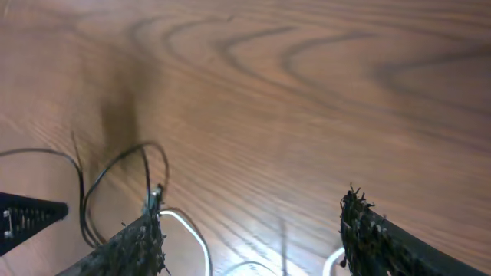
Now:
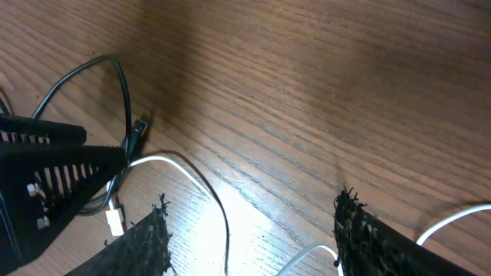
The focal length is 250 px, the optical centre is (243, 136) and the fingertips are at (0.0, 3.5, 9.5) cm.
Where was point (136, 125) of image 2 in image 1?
[153, 190]
